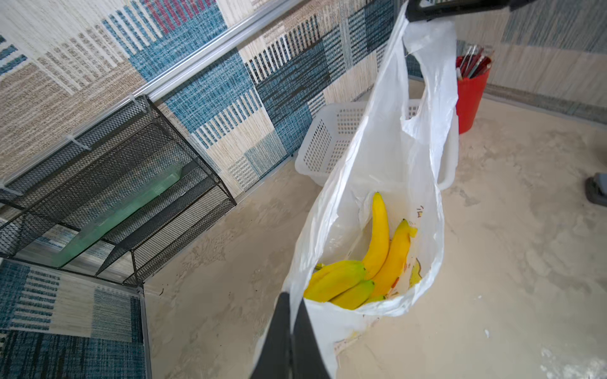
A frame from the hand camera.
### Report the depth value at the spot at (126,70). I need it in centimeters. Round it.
42 cm or so.

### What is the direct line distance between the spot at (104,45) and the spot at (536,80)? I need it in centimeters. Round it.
Around 103 cm, point to point.

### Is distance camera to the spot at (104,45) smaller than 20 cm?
No

